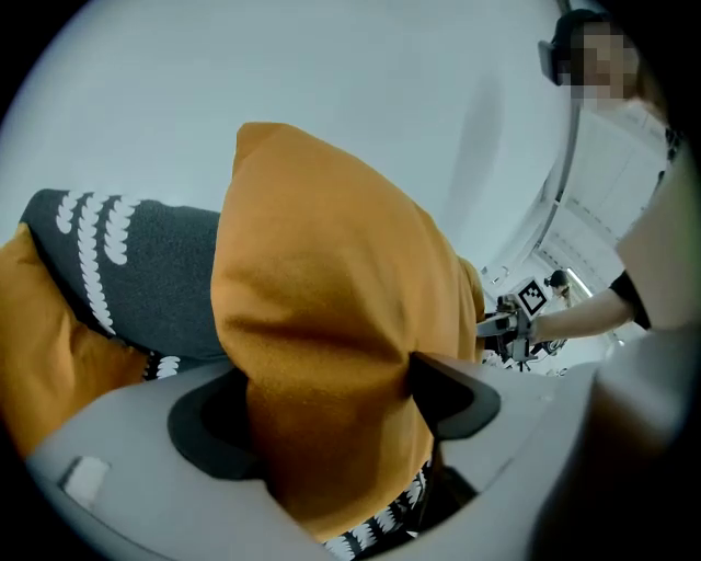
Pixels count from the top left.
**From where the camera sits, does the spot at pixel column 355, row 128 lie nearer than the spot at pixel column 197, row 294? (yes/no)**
no

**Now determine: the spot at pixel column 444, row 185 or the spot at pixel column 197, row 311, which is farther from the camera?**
the spot at pixel column 444, row 185

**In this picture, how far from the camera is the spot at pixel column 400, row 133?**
11.4 inches

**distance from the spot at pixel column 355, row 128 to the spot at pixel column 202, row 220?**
12.9 inches

